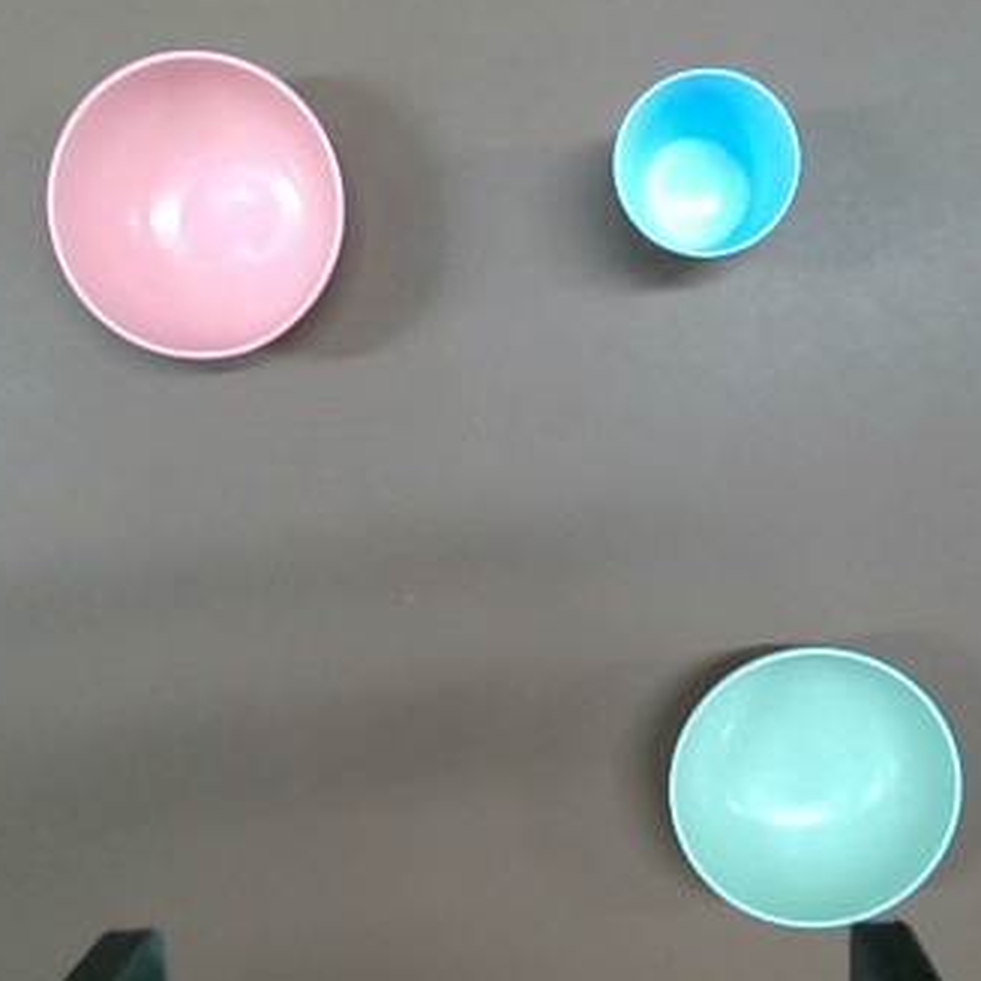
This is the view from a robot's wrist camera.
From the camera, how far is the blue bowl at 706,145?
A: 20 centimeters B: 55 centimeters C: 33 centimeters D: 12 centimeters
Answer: B
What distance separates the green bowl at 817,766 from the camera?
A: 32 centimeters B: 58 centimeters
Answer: B
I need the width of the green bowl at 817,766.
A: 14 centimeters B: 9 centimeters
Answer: A
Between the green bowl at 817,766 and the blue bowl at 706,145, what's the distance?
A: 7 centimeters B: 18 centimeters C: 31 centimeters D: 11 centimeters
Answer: C
